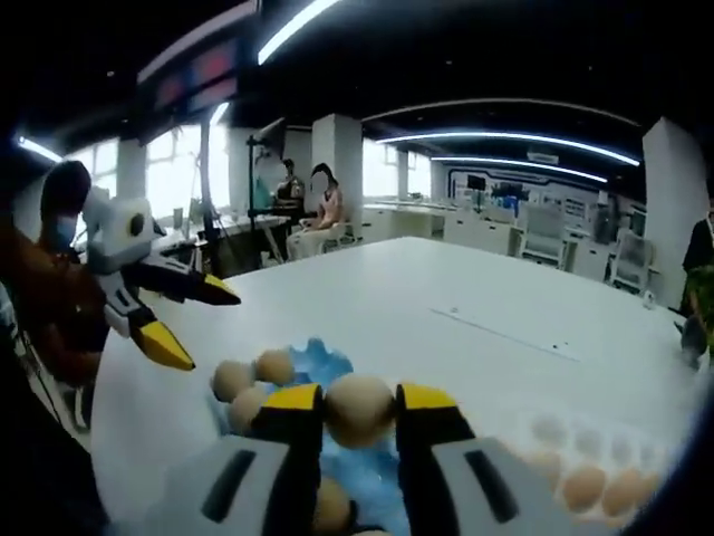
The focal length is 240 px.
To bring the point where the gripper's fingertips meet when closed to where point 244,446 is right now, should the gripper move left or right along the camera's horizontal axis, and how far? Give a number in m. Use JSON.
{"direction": "left", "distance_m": 0.045}

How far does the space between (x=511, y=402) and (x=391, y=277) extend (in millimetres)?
416

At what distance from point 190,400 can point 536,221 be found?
2.56m

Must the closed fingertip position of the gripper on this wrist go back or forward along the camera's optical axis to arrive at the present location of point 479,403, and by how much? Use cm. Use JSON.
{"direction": "forward", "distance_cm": 7.4}

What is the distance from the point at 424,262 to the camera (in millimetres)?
698

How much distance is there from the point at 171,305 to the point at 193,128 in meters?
4.29

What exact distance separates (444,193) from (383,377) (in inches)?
276.33

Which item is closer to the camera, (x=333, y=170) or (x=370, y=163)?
(x=333, y=170)

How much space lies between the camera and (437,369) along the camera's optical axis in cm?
26.4

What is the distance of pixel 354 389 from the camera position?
0.359 ft

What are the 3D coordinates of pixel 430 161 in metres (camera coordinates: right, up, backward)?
(2.028, 3.338, -6.004)

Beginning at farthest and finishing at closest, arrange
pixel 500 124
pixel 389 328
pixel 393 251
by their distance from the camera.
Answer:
pixel 500 124 > pixel 393 251 > pixel 389 328

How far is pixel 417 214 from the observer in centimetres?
326.9

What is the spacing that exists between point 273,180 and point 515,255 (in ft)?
8.06

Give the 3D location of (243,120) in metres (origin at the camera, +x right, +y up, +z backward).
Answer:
(-2.240, 3.011, -3.357)

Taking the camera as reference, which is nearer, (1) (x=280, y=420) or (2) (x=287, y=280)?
(1) (x=280, y=420)

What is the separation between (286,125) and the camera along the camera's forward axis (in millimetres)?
1395

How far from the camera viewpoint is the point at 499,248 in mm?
2131

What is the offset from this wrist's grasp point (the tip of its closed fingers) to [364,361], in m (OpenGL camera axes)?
(-0.006, -0.052, -0.155)

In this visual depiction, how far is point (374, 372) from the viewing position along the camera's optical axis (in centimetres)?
26.3

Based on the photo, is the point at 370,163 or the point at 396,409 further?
the point at 370,163

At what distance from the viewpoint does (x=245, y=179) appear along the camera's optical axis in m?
3.79

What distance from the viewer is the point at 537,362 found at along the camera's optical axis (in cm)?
24.6

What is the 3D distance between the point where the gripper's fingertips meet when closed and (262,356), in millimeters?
141

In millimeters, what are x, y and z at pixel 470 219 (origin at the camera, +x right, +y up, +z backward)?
(1210, 627, -2324)

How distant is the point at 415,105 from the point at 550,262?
3.26 meters

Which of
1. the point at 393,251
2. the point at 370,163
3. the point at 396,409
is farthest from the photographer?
the point at 370,163
